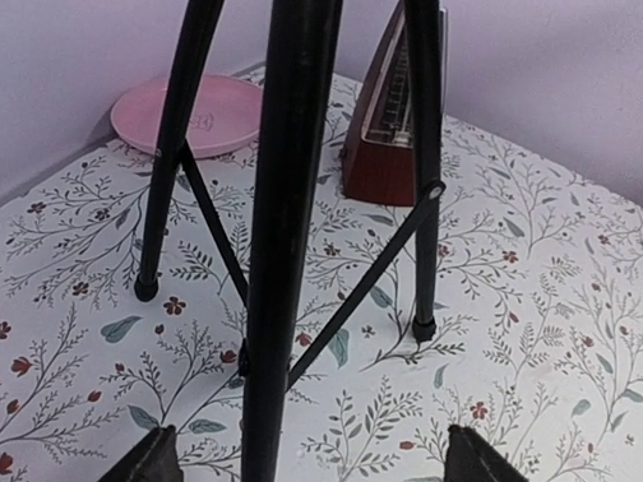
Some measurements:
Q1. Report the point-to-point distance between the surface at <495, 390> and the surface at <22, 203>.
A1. They're about 46 cm apart.

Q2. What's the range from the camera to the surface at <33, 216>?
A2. Depth: 36 cm.

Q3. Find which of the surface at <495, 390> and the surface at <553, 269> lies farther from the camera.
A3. Looks like the surface at <553, 269>.

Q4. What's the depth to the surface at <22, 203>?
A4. The surface at <22, 203> sits about 37 cm away.

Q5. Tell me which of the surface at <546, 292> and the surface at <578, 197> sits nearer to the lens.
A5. Looks like the surface at <546, 292>.

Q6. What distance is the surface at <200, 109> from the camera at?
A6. 52 cm or so.

